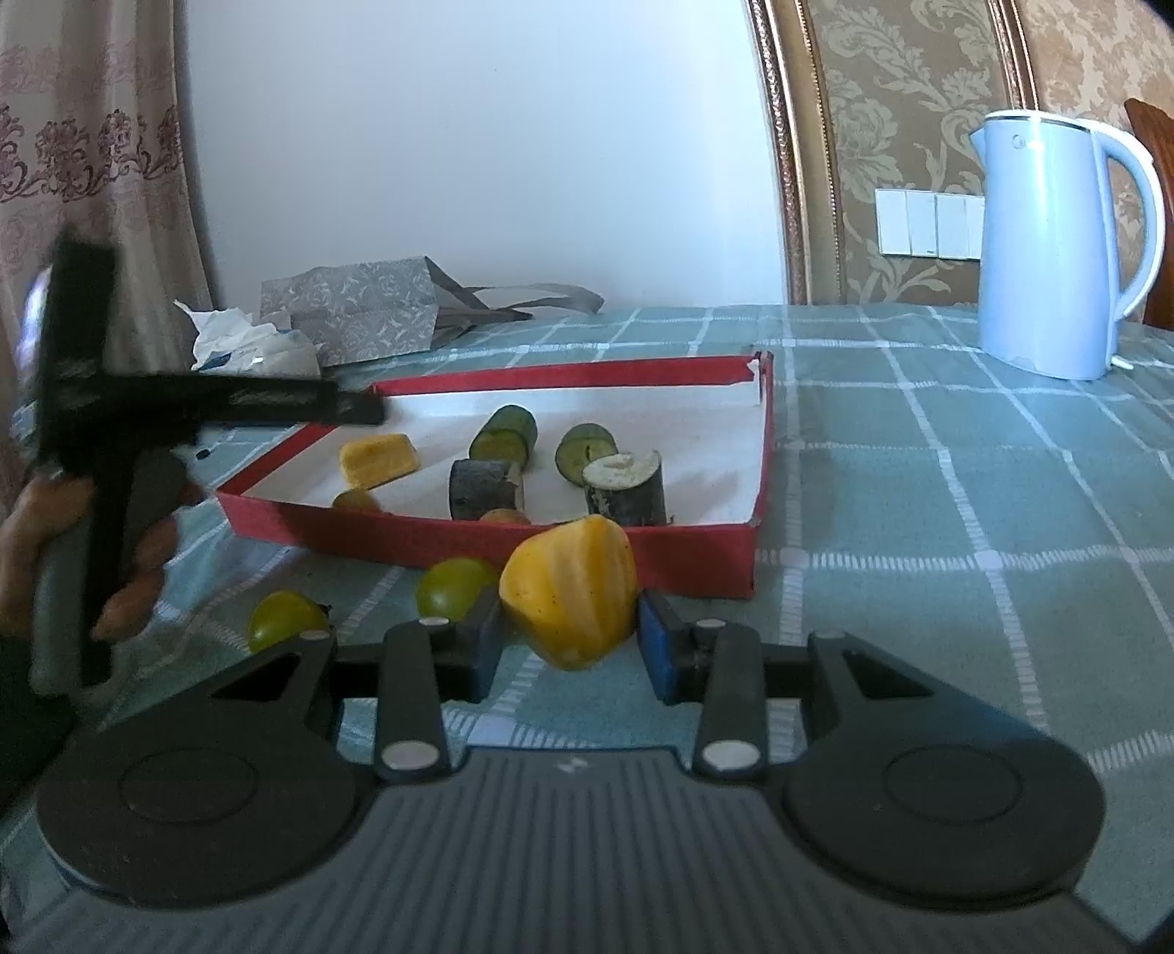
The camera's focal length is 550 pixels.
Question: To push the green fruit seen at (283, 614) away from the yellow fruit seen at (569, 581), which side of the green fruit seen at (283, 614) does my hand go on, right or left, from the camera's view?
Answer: right

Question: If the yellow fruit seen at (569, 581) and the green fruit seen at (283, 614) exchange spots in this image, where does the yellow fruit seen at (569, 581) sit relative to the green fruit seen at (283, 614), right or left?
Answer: left

